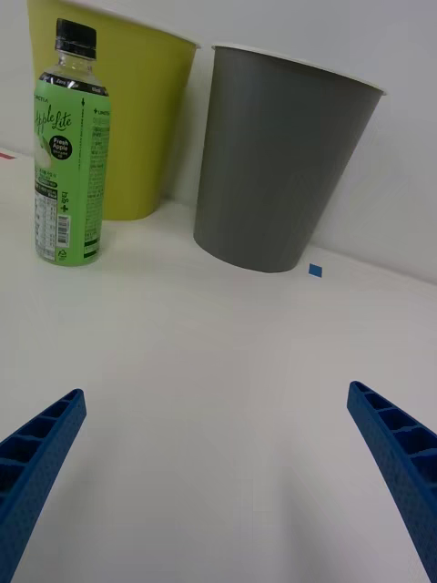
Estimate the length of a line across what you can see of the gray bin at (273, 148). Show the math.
Actual span ≈ 22.7 cm
Opposite edges: (243, 267), (301, 62)
Span in the image = √((301 - 243)² + (267 - 62)²) = 213 px
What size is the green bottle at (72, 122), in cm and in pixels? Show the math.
Actual span ≈ 20.3 cm
Opposite edges: (72, 22), (72, 265)
Span in the image = 265 - 22 = 243 px
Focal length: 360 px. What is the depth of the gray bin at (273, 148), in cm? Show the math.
Distance from the camera = focal length × actual span / span in the image = 360 × 22.7 / 213 = 38.4 cm
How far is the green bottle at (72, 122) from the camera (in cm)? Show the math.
Distance from the camera = focal length × actual span / span in the image = 360 × 20.3 / 243 = 30.1 cm
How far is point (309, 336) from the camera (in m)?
0.36
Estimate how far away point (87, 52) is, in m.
0.28
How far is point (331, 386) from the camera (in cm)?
30.2
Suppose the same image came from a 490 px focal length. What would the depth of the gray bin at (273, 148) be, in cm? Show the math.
Distance from the camera = focal length × actual span / span in the image = 490 × 22.7 / 213 = 52.2 cm
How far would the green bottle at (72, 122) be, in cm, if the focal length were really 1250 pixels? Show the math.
Distance from the camera = focal length × actual span / span in the image = 1250 × 20.3 / 243 = 104.4 cm
